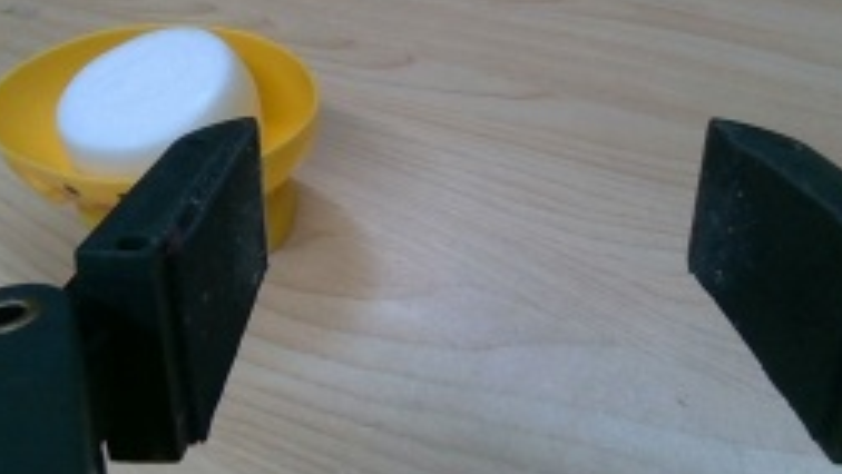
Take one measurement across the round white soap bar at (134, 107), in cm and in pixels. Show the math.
True span ≈ 6.2 cm
Edge pixels: (64, 143), (236, 55)
Span in pixels = sqrt((236 - 64)^2 + (143 - 55)^2) = 193 px
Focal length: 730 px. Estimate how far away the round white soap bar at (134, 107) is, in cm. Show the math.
Depth = focal length * true span / span in pixels = 730 * 6.2 / 193 = 23.5 cm
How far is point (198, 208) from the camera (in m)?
0.08
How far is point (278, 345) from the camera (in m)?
0.24
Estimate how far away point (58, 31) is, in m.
0.38
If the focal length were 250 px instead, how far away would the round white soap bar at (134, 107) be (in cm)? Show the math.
Depth = focal length * true span / span in pixels = 250 * 6.2 / 193 = 8.0 cm
